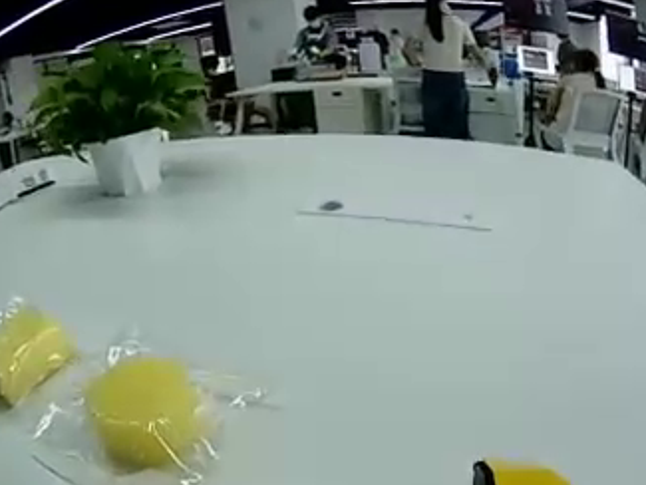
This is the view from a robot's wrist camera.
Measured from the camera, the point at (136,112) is 73cm away.
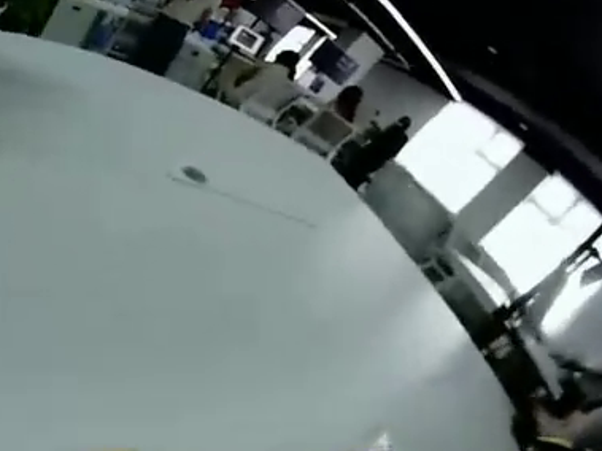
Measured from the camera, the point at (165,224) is 33cm away.
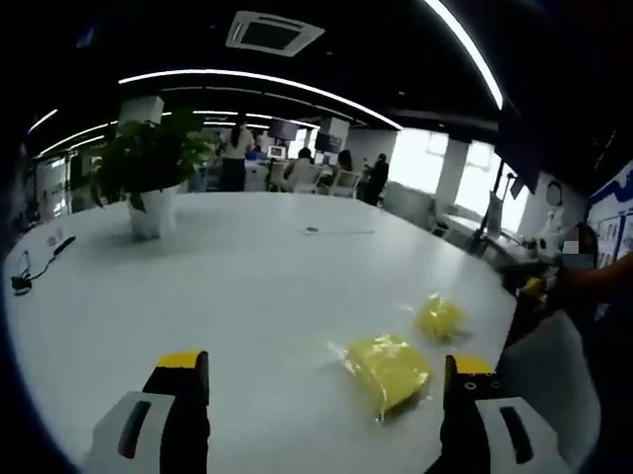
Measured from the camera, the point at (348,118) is 514cm away.
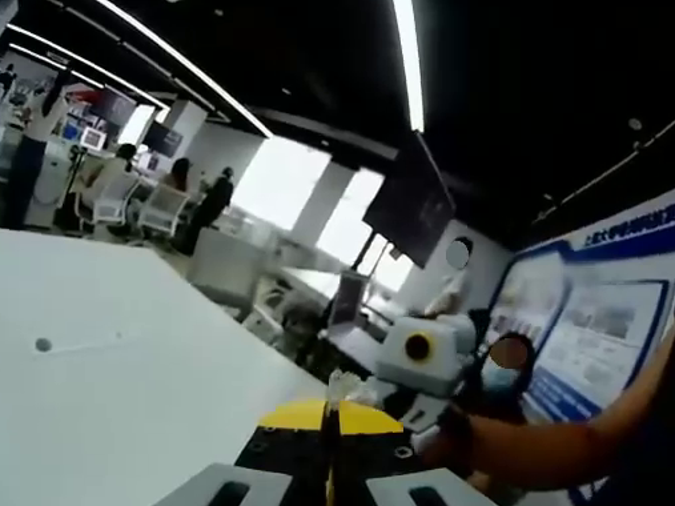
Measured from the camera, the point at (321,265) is 473cm away.
